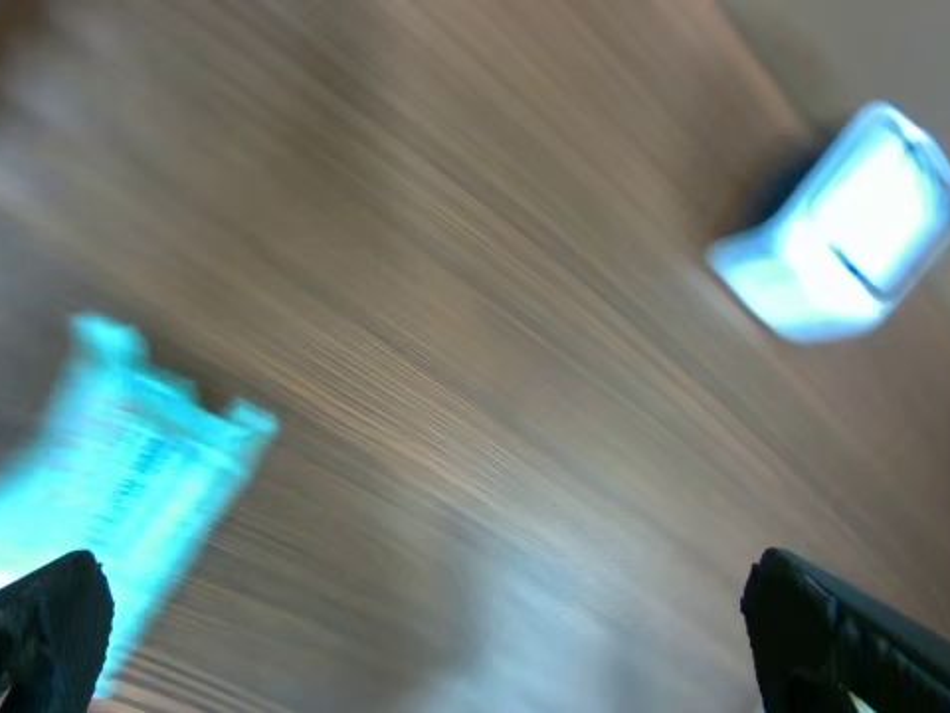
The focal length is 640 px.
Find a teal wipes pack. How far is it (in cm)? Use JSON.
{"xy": [133, 472], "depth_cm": 23.8}
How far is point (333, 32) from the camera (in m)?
0.31
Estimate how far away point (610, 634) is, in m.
0.39
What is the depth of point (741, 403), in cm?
45.4
